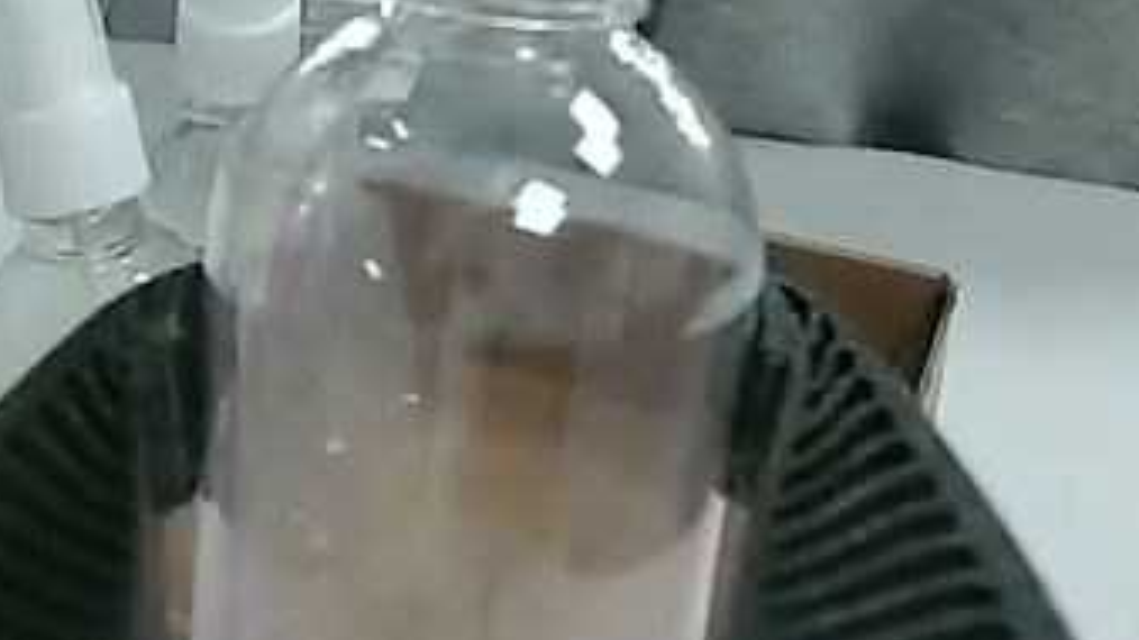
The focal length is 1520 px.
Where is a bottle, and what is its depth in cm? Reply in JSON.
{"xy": [486, 240], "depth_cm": 11.0}
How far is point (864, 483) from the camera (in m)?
0.10
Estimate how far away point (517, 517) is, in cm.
11.5
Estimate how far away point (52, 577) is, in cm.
9.6
